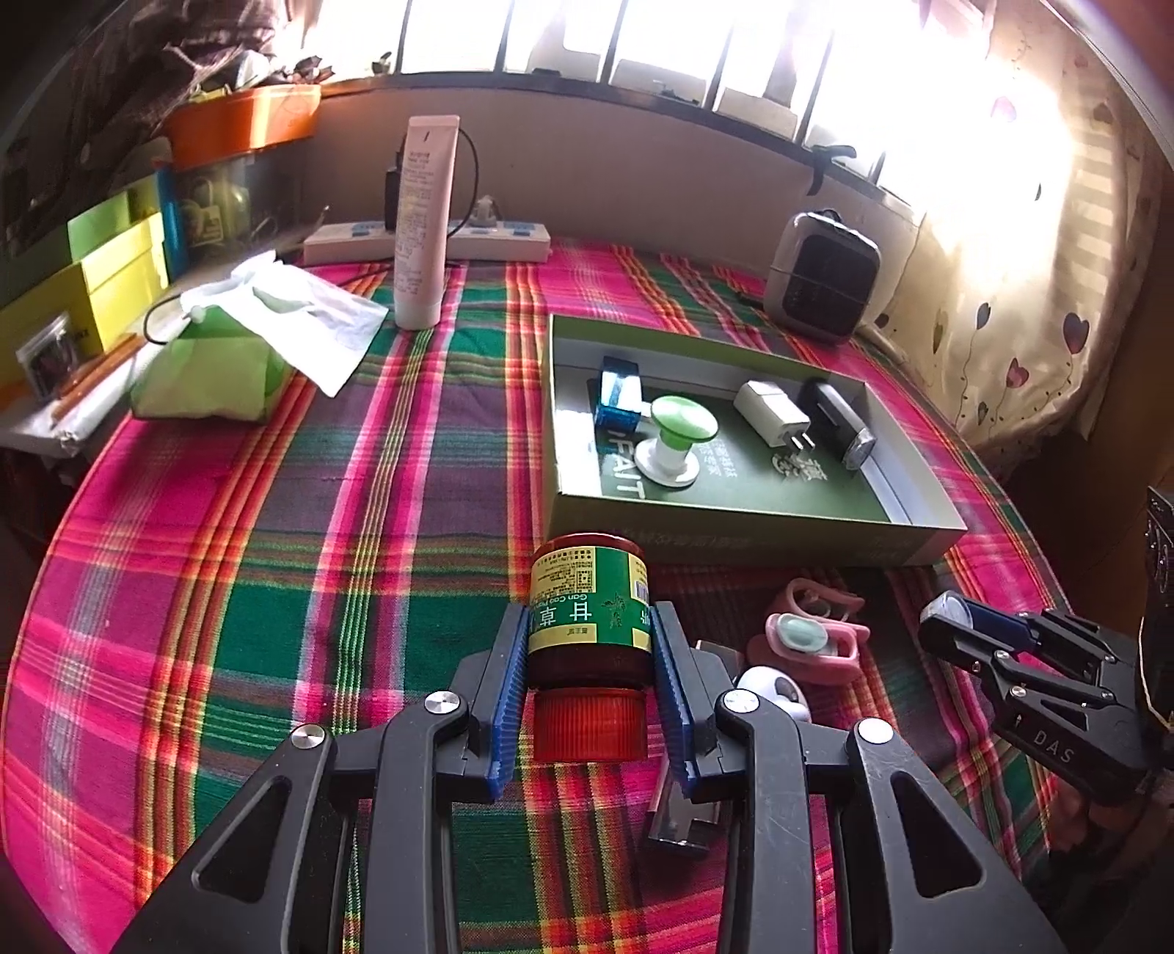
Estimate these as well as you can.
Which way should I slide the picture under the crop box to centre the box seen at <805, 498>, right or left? left
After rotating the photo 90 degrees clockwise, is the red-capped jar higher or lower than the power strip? lower
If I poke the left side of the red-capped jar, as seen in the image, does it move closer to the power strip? no
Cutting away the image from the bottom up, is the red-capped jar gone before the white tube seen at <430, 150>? yes
